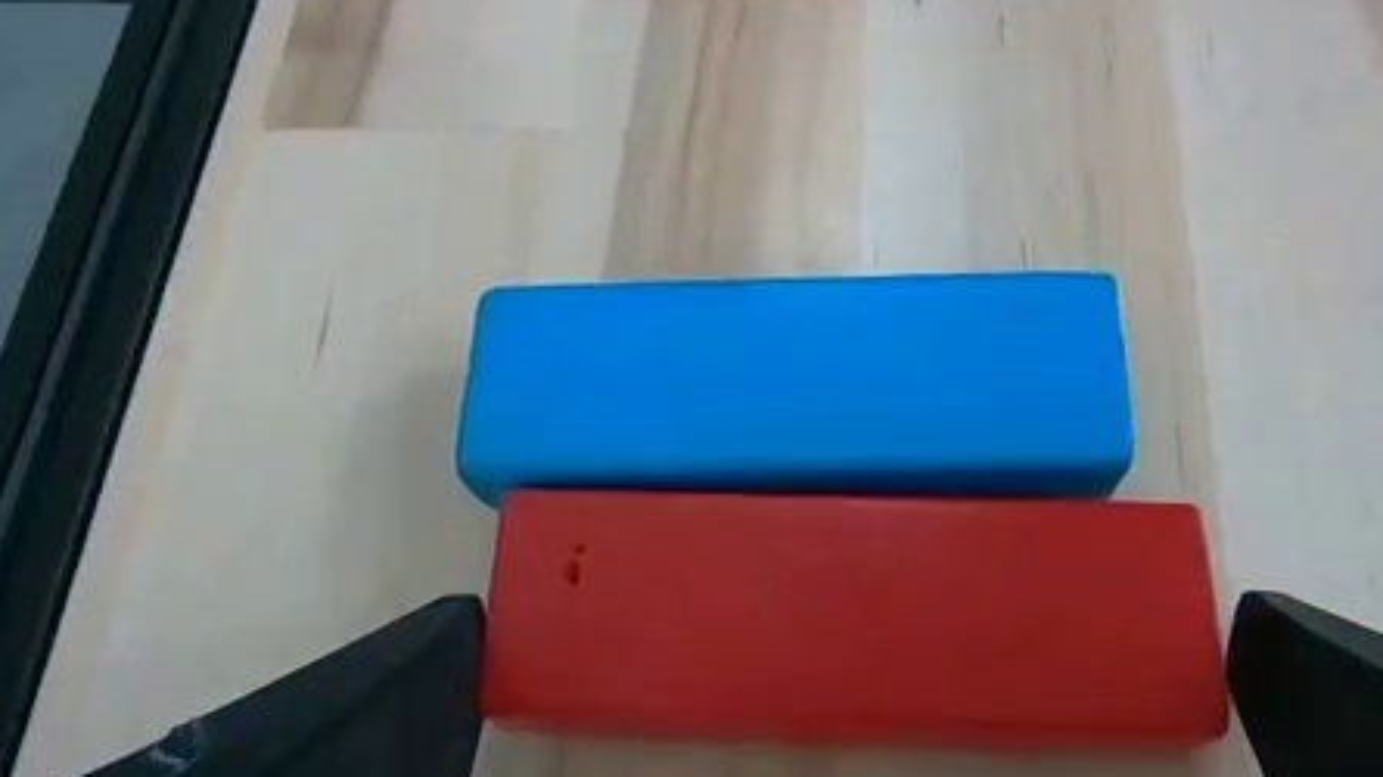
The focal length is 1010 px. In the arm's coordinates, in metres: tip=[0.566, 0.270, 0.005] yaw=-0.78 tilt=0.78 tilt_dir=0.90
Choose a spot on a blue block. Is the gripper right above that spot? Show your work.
Blue block: pixel (893, 383)
Where the gripper would land: (885, 645)
Gap right in the picture ≈ 0.002 m
Gap up in the picture ≈ 0.028 m
Picture right, in the arm's axes = (cos(yaw), sin(yaw)) = (cos(-0.78), sin(-0.78)) = (0.711, -0.703)
Picture up, in the arm's axes = (-sin(yaw), cos(yaw)) = (0.703, 0.711)
Move = gap right * picture right + gap up * picture up = 0.002 * (0.711, -0.703) + 0.028 * (0.703, 0.711) = (0.021, 0.019) m
New position = tip + move = (0.566, 0.270) + (0.021, 0.019) = (0.587, 0.289) m
Length of the move = sqrt(0.021^2 + 0.019^2) = 0.028 m
Lined up (within 0.02 m)? 0.028 >= 0.02, so no
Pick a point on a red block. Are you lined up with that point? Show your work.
Red block: pixel (707, 616)
Where the gripper would land: (885, 645)
Gap right in the picture ≈ -0.018 m
Gap up in the picture ≈ 0.002 m
Picture right, in the arm's axes = (cos(yaw), sin(yaw)) = (cos(-0.78), sin(-0.78)) = (0.711, -0.703)
Picture up, in the arm's axes = (-sin(yaw), cos(yaw)) = (0.703, 0.711)
Move = gap right * picture right + gap up * picture up = -0.018 * (0.711, -0.703) + 0.002 * (0.703, 0.711) = (-0.011, 0.014) m
New position = tip + move = (0.566, 0.270) + (-0.011, 0.014) = (0.555, 0.284) m
Length of the move = sqrt((-0.011)^2 + 0.014^2) = 0.018 m
Lined up (within 0.02 m)? 0.018 < 0.02, so yes
